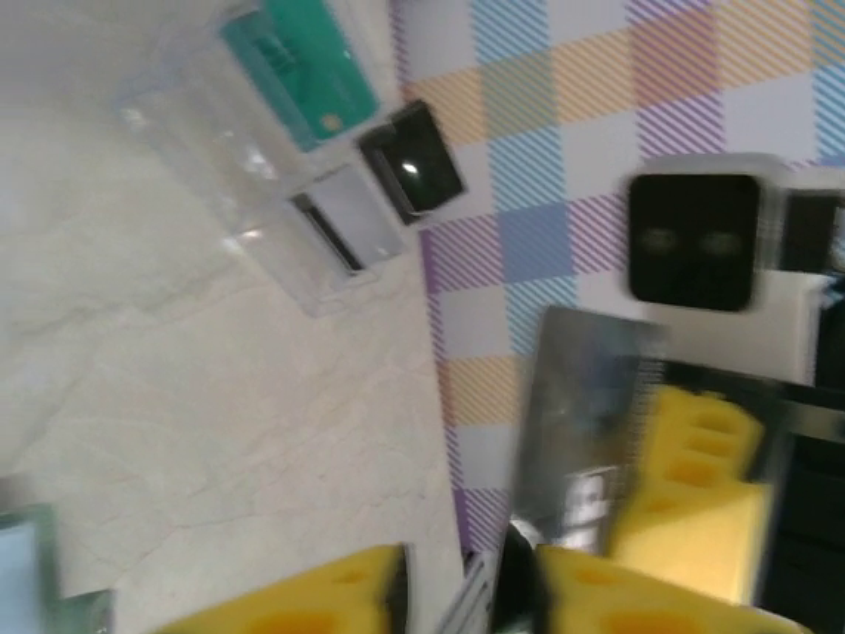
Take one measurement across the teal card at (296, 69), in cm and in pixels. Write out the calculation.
Actual size ≈ 5.8 cm
Edges: (258, 91), (346, 42)
Size in pixels = √((346 − 258)² + (91 − 42)²) = 101 px
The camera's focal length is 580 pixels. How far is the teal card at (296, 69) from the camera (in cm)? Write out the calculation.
Distance = focal length × actual size ÷ size in pixels = 580 × 5.8 ÷ 101 = 33.3 cm
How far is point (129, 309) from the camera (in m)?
0.294
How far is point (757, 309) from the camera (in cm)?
17.3
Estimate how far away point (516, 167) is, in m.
0.699
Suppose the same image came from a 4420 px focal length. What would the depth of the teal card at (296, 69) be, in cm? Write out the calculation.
Distance = focal length × actual size ÷ size in pixels = 4420 × 5.8 ÷ 101 = 253.8 cm
